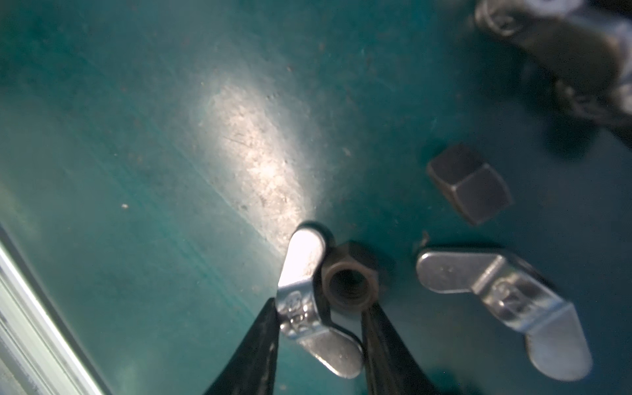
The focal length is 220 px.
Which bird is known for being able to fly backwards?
The hummingbird

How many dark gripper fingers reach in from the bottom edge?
Two

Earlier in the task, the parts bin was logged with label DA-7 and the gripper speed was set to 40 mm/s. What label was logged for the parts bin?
The parts bin was logged with label DA-7.

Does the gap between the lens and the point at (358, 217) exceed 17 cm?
No

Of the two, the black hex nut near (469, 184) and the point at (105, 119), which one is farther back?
The point at (105, 119) is the more distant one.

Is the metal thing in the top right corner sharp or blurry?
Blurry

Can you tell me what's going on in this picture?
A dark gripper is reaching toward a shiny winged metal piece and a dark hex nut on a teal surface, with more metal hardware scattered nearby.

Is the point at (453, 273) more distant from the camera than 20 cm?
No

